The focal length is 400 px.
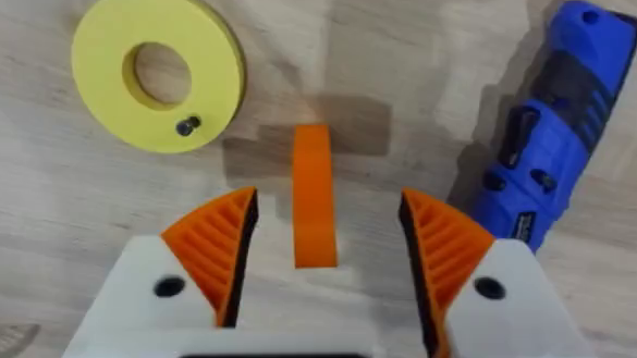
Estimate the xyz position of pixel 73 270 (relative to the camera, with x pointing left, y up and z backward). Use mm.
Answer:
(179, -67, -291)

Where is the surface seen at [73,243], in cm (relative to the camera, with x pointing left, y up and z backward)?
(17.3, -4.5, -28.0)

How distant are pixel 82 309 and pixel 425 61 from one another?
30.8cm

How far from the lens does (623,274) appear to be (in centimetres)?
30.8

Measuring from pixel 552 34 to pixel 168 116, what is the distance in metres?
0.21

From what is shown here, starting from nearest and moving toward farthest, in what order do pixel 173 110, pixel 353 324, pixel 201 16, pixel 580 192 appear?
pixel 201 16
pixel 173 110
pixel 580 192
pixel 353 324

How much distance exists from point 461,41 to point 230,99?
135 mm

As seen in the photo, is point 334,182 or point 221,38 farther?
point 334,182

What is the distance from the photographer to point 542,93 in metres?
0.21

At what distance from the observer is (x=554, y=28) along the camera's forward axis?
0.21 metres

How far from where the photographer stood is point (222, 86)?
0.22 meters

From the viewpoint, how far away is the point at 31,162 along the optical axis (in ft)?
0.83

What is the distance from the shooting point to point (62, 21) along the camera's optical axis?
215 mm

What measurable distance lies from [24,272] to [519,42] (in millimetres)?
367

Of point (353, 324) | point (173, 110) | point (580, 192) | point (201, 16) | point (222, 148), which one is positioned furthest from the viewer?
point (353, 324)

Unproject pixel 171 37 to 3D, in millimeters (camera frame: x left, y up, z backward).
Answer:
(76, 74, -206)

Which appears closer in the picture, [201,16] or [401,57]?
[201,16]

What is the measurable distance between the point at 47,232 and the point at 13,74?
0.11 meters

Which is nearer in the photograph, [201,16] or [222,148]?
[201,16]

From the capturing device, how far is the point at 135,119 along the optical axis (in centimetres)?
22.5

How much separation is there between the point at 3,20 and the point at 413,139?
0.793ft

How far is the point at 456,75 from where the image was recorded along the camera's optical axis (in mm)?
235

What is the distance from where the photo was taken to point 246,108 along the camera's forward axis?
0.24m
